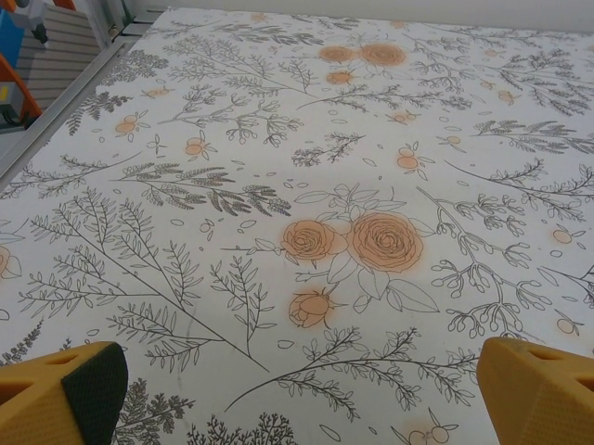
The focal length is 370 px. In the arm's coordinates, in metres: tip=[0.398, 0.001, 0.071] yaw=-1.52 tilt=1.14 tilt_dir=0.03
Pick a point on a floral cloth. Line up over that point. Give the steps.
Floral cloth: at (300, 209)
Going straight down, the gripper lands at: (298, 416)
Offset right in the image ≈ 0.003 m
Offset up in the image ≈ 0.107 m
Image right, in the arm's axes = (cos(yaw), sin(yaw)) = (cos(-1.52), sin(-1.52)) = (0.051, -0.999)
Image up, in the arm's axes = (-sin(yaw), cos(yaw)) = (0.999, 0.051)
Move = offset right · image right + offset up · image up = 0.003 · (0.051, -0.999) + 0.107 · (0.999, 0.051) = (0.107, 0.002) m
Target = tip + move = (0.398, 0.001) + (0.107, 0.002) = (0.505, 0.003) m
Distance to move = √(0.107² + 0.002²) = 0.107 m
Already lined up (within 0.02 m)? 0.107 ≥ 0.02, so no
